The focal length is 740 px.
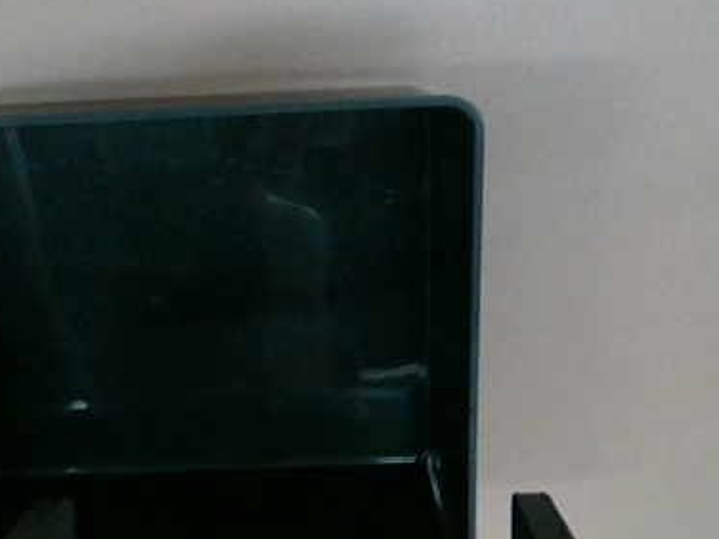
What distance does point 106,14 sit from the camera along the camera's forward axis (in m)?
0.358

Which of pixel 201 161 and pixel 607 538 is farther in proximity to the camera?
pixel 607 538

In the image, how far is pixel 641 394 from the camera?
1.437ft

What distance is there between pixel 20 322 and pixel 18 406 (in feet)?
0.175

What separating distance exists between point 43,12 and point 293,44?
0.411ft

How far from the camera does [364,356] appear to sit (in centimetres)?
41.7

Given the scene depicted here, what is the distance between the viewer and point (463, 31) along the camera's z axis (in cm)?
36.4

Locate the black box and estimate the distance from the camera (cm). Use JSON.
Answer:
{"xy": [111, 352], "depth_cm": 41.4}

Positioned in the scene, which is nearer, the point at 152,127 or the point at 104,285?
the point at 152,127

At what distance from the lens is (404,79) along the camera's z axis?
372 millimetres

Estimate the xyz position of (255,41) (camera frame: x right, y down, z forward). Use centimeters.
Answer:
(-5.2, -11.5, 36.5)

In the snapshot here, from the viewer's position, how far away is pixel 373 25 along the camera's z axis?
0.362 m

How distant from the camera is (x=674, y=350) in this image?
428 millimetres

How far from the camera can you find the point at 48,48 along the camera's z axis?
1.194 ft

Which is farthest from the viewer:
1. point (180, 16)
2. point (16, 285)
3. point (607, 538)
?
point (607, 538)

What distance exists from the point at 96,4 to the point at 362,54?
0.439 ft

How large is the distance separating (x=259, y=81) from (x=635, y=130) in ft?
0.643

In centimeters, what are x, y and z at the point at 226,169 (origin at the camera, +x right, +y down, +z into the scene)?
(-6.8, -5.1, 37.5)
